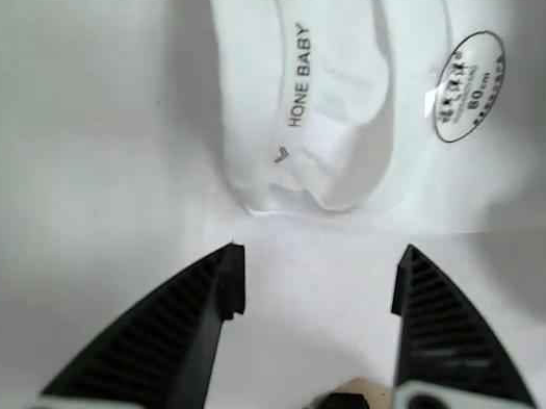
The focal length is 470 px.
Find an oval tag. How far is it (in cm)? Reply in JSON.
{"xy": [468, 84], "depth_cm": 15.3}
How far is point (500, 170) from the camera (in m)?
0.162
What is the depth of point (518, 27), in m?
0.146
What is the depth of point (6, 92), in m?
0.154
